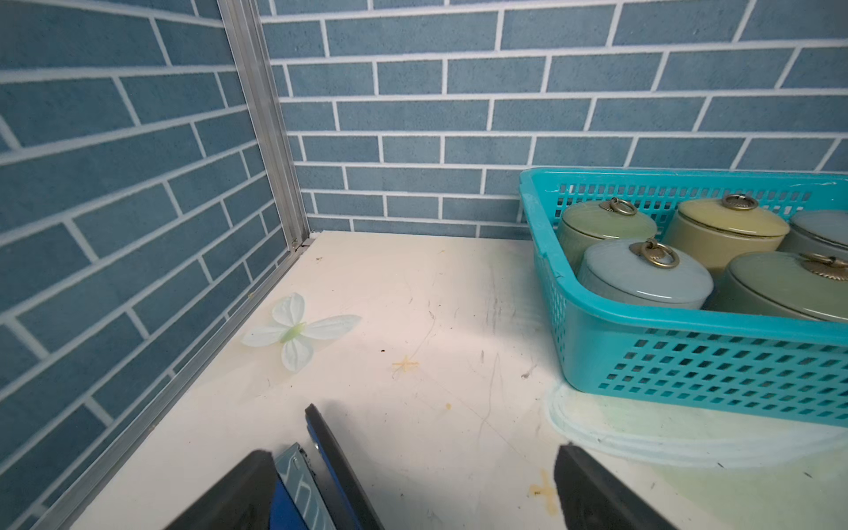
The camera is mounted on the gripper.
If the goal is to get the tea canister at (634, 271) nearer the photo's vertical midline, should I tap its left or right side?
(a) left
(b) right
(b) right
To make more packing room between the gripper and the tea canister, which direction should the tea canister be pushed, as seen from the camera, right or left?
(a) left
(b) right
(b) right
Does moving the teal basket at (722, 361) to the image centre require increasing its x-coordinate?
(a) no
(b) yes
(a) no
